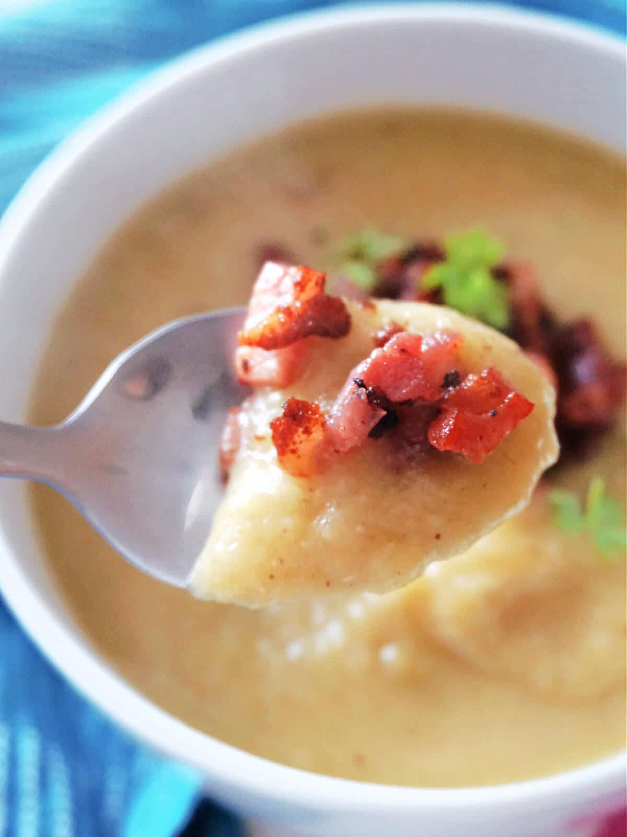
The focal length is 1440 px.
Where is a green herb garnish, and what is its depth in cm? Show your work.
Position in the image: (472, 278)
Edge pixels: (452, 235), (501, 330)
Size in the image = √((501 − 452)² + (330 − 235)²) = 107 px
True size ≈ 1.4 cm
Depth = focal length × true size / size in the image = 1440 × 1.4 / 107 = 18.8 cm
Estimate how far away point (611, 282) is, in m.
0.192
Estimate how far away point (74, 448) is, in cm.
15.2
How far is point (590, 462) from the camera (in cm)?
18.1
